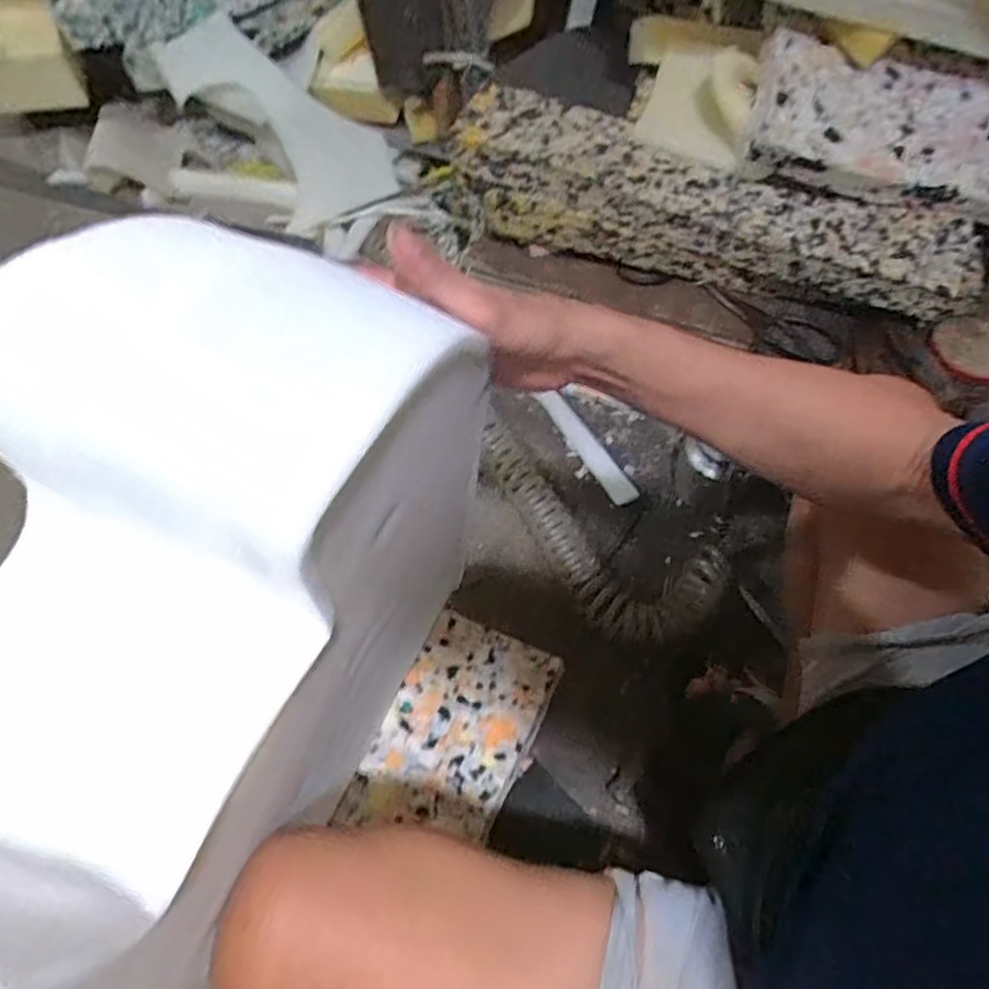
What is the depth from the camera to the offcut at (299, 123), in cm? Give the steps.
Opposite edges: (194, 25), (357, 208)
Actual size parallel to the image plane ≈ 43.3 cm
Size in the image = √((357 - 194)² + (208 - 25)²) = 245 px
Focal length ≈ 630 px
Depth = focal length · actual size / size in the image = 630 · 43.3 / 245 = 111.3 cm
